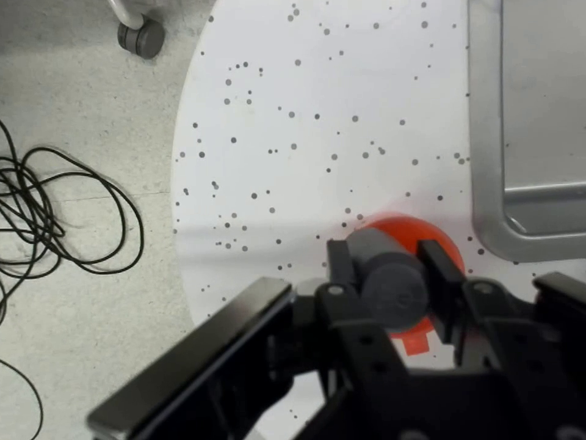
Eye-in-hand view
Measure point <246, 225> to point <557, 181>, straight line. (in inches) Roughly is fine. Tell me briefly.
Around 8 inches, point to point.
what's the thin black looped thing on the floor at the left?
It's a coiled cable.
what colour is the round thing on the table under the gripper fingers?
It's bright orange-red.
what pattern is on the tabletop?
scattered grey dots on white
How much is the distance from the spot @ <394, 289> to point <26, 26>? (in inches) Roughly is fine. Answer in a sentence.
My estimate is 35 inches.
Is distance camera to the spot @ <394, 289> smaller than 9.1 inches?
yes
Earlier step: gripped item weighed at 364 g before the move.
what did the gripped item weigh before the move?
364 g
